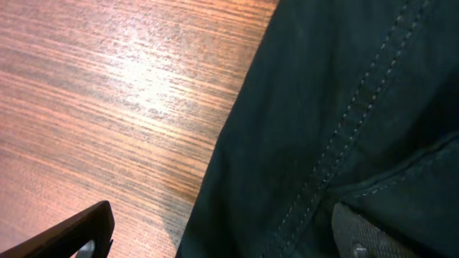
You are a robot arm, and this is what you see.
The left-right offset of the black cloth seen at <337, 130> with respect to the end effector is forty-six millimetres to the right.
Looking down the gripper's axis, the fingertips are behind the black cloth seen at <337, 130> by seventeen millimetres.
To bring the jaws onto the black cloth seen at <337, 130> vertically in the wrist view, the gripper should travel thirty millimetres up.
